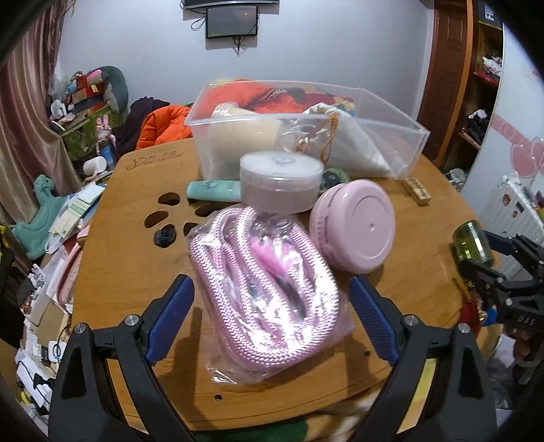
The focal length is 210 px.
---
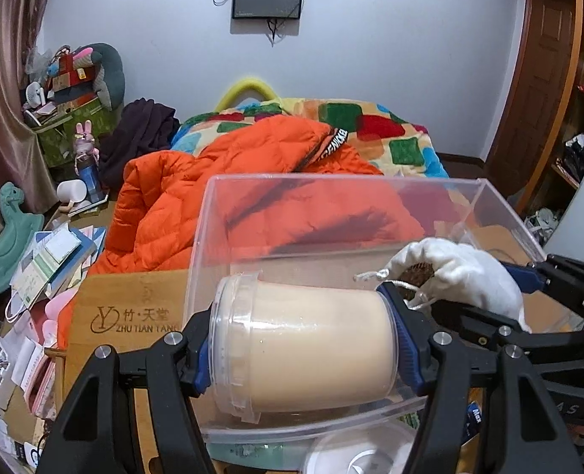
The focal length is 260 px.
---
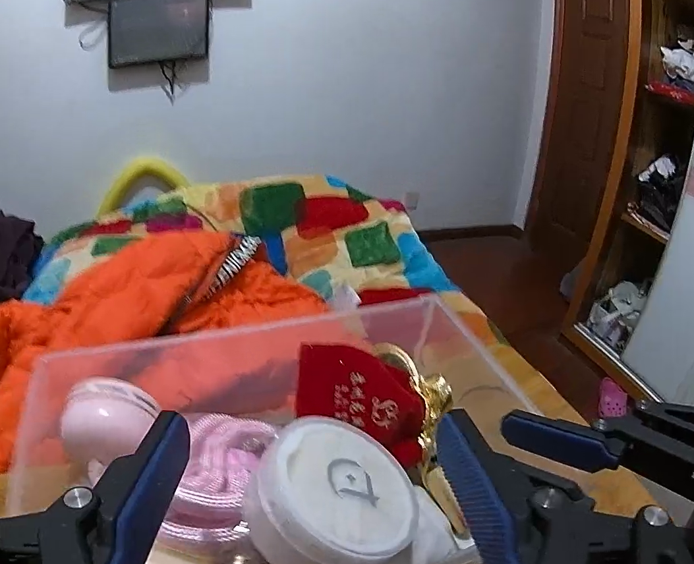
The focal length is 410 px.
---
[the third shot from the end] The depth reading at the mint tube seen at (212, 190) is 7.1 in.
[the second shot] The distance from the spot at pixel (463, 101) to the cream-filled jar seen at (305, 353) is 93.1 in.
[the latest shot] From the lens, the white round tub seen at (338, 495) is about 5.0 in away.
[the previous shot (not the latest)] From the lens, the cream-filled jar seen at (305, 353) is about 3.1 in away.
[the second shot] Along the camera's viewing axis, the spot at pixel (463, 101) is 62.5 in out.
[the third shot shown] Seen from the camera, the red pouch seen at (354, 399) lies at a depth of 7.8 in.
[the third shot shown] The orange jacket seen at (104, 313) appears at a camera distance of 11.6 in.
